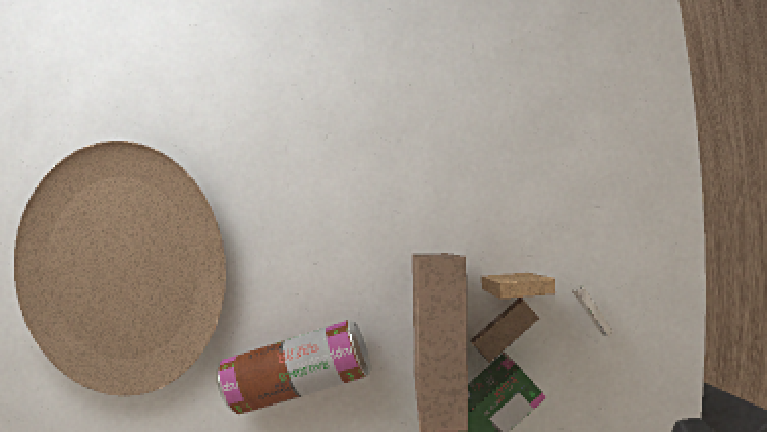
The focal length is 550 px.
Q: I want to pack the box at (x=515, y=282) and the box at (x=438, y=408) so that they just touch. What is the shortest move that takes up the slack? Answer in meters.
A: 0.031
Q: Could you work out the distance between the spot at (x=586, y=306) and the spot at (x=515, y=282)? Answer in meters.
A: 0.120
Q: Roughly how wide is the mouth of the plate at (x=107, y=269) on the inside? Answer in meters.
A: 0.252
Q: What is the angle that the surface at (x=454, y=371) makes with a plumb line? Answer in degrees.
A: 89
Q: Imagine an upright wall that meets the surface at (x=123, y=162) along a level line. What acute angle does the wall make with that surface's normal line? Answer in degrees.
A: 23
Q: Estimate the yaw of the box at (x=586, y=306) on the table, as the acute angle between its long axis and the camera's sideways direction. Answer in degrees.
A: 54
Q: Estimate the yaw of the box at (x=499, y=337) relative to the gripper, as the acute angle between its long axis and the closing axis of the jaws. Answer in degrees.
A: 39
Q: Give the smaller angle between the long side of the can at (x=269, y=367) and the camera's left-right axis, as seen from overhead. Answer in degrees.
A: 18
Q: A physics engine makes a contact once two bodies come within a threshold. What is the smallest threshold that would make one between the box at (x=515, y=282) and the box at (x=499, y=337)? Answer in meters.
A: 0.010
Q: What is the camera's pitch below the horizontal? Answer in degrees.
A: 86
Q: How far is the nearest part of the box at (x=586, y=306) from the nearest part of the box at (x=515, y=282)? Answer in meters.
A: 0.043
